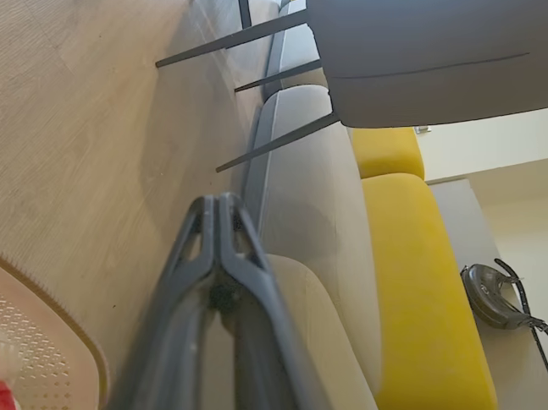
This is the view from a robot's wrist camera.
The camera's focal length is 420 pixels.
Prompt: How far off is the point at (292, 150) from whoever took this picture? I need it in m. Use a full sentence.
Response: In camera coordinates, the point at (292, 150) has a depth of 1.491 m.

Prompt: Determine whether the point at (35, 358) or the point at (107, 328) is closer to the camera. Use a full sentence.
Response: Of the point at (107, 328) and the point at (35, 358), the one nearer the lens is the point at (35, 358).

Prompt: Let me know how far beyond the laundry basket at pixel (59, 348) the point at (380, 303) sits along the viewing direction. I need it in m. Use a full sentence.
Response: The distance from the camera to the point at (380, 303) minus the distance to the laundry basket at pixel (59, 348) comes out to 1.251 m.

